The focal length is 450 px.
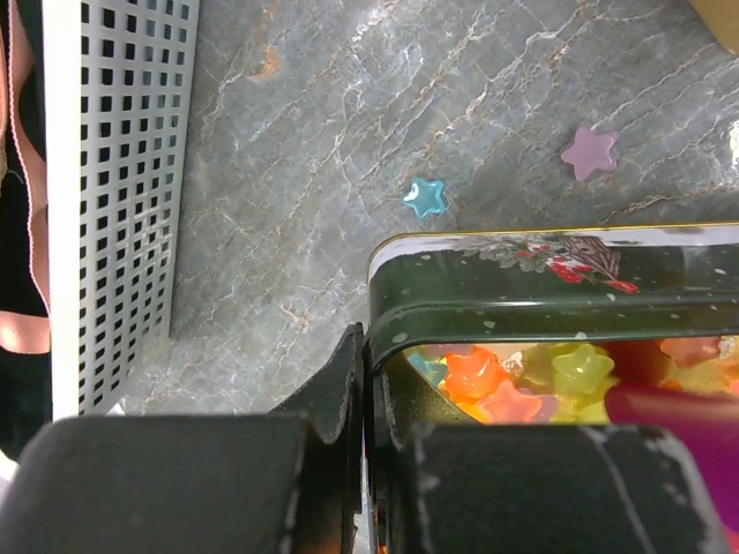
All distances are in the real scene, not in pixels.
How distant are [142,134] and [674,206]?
0.790 feet

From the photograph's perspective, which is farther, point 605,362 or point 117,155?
point 117,155

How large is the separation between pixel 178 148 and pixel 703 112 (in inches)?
9.86

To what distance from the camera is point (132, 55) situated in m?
0.189

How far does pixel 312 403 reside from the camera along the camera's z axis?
0.276 feet

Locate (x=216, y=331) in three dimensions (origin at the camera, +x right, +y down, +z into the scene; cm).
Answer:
(-10.7, 3.6, 30.4)

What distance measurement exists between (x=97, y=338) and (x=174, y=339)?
0.097 metres

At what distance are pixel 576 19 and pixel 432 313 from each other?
152 mm

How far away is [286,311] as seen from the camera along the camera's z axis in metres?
0.277

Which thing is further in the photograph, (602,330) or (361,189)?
(361,189)

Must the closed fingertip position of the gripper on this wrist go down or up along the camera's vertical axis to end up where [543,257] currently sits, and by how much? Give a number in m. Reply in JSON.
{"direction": "up", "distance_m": 0.025}

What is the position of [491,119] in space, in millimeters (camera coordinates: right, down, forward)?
(52, -72, 204)

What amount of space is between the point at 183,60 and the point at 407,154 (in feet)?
0.410

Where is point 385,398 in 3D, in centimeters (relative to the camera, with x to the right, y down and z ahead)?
(0.2, 2.3, 8.6)

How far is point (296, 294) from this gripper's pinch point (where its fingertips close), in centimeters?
13.0

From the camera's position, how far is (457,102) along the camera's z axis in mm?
207

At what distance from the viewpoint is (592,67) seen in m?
0.184

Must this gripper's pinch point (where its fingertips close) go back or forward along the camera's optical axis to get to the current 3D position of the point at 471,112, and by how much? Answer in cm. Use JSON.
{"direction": "forward", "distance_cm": 5.7}

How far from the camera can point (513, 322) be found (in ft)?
0.336

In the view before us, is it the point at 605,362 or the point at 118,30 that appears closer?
the point at 605,362

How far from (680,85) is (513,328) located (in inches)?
5.68

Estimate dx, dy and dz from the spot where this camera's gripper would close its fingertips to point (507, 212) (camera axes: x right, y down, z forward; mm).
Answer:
(63, -50, 64)

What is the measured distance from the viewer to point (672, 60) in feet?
0.571

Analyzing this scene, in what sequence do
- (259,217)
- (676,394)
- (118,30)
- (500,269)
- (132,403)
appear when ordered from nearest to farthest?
(500,269) < (676,394) < (118,30) < (259,217) < (132,403)

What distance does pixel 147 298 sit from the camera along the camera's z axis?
0.265 meters

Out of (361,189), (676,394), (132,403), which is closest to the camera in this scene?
(676,394)

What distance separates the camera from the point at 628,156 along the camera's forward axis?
0.189 meters
